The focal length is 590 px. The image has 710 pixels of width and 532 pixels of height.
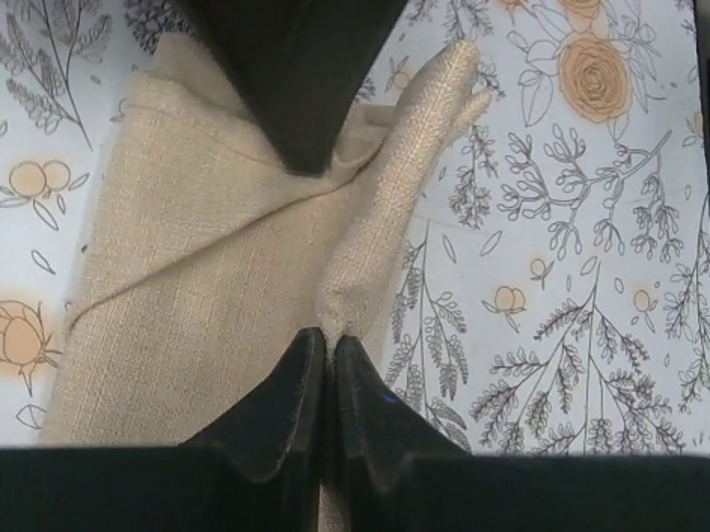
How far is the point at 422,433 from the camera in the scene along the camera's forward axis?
8.5cm

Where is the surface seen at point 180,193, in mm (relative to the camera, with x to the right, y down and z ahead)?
(-50, -21, 169)

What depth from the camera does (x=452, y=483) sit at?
0.03 meters

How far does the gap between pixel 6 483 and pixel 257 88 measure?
0.14 metres

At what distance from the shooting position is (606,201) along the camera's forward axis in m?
0.25

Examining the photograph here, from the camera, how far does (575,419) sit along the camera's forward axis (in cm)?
23.2

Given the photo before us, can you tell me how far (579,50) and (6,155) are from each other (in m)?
0.22

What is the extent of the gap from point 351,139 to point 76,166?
86 mm

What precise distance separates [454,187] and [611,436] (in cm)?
11.8

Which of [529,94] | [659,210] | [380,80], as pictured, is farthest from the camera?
[659,210]

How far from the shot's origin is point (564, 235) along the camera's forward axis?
0.787 ft

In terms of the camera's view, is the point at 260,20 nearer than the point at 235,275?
Yes

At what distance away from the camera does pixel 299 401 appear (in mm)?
96

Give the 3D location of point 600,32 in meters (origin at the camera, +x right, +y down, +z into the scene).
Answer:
(0.107, -0.102, 0.261)

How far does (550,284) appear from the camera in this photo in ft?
0.77

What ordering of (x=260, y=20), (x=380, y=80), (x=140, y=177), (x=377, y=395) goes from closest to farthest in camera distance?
(x=377, y=395) < (x=260, y=20) < (x=140, y=177) < (x=380, y=80)

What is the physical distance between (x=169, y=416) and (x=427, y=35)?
16.4 cm

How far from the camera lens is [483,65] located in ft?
0.77

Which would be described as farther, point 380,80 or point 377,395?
point 380,80

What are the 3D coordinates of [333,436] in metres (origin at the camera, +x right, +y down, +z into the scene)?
(-0.004, 0.029, 0.102)

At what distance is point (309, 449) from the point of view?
0.08 metres

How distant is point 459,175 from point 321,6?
0.314 feet

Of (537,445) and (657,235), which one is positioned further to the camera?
(657,235)
